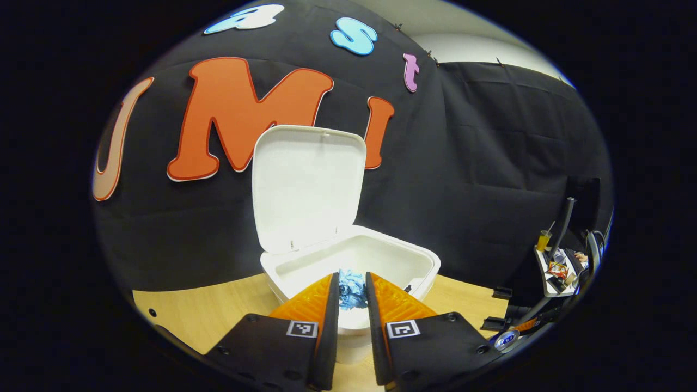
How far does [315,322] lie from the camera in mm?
62

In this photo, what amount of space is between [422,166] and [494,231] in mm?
497

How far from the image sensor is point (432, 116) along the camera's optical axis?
68.6cm

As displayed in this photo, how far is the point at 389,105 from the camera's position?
1.882ft

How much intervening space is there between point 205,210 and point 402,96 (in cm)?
85.2

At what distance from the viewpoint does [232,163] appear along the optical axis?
29.5 centimetres

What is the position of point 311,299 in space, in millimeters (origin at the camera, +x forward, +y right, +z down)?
(96, -24, 73)

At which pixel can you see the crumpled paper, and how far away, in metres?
(352, 288), 0.124 metres

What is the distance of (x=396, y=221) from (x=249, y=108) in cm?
77.9

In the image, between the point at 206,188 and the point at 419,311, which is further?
the point at 206,188

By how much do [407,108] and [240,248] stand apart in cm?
88.9

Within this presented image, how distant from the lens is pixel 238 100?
24.1 cm

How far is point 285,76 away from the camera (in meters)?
0.28

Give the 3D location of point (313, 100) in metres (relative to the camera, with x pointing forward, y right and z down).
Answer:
(0.357, -0.085, -0.277)

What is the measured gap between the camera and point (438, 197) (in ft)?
2.42

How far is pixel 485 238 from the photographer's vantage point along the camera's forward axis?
60.8 cm

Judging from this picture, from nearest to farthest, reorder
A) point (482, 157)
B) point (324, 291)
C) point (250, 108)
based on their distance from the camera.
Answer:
point (324, 291) → point (250, 108) → point (482, 157)

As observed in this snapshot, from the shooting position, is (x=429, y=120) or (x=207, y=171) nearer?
(x=207, y=171)
